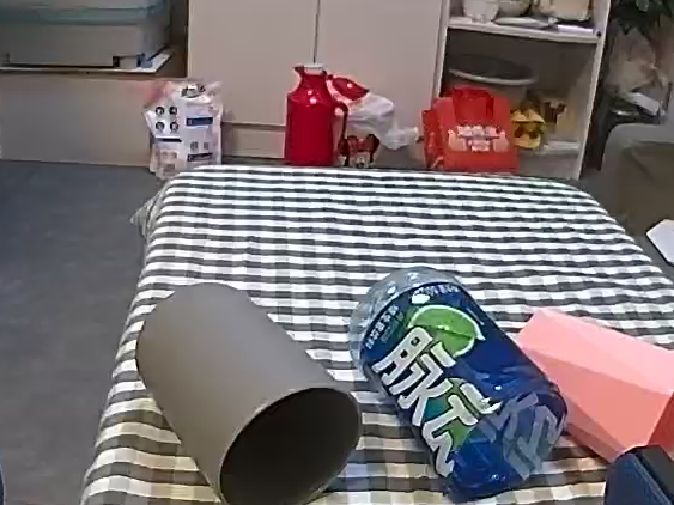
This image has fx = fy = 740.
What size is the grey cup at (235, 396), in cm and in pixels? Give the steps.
Real size ≈ 11.6 cm
Endpoints: (150, 312), (326, 487)
Size in pixels = √((326 - 150)² + (487 - 312)²) = 248 px
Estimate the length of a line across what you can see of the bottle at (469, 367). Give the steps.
Real size ≈ 6.2 cm
Endpoints: (402, 417), (511, 338)
Size in pixels = √((511 - 402)² + (417 - 338)²) = 135 px
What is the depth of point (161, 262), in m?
0.51
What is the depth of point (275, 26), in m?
1.97
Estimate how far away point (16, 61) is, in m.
1.95
